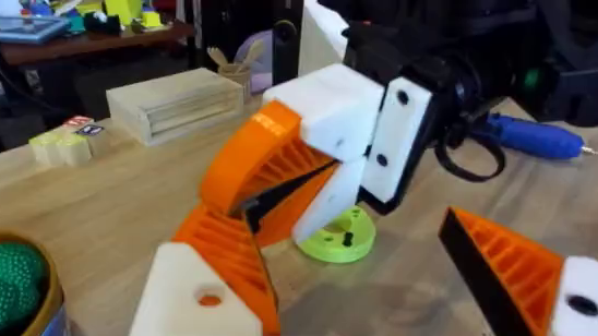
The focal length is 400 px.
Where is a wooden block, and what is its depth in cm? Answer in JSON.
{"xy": [74, 148], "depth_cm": 54.1}
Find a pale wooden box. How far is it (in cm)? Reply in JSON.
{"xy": [167, 107], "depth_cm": 60.7}
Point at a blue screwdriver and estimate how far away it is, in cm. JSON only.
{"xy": [545, 141], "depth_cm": 58.7}
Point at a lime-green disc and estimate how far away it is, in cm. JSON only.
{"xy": [339, 244], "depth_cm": 40.2}
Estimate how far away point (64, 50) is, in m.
1.430
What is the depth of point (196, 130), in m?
0.639
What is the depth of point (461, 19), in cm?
24.0
